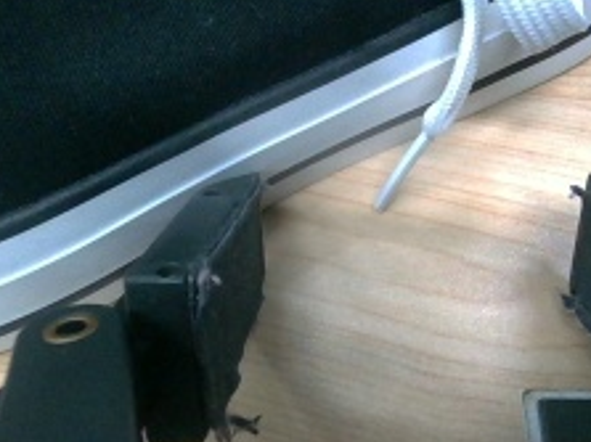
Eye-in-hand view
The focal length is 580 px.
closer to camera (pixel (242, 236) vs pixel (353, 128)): pixel (242, 236)
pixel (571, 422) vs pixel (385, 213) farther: pixel (385, 213)
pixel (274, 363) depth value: 115 millimeters
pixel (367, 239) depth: 124 millimeters
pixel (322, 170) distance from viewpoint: 125 millimeters
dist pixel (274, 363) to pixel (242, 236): 42 millimeters
